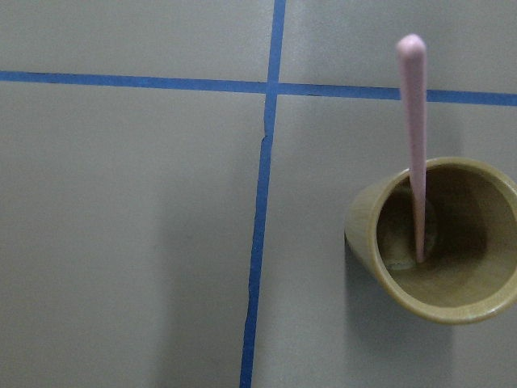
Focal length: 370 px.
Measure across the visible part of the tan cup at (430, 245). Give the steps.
Real size ≈ 7.8 cm
Edges: (430, 160), (430, 319)
Apparent size = 319 - 160 = 159 px
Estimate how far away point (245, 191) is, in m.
0.327
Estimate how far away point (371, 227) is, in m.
0.188
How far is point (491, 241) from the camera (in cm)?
21.4
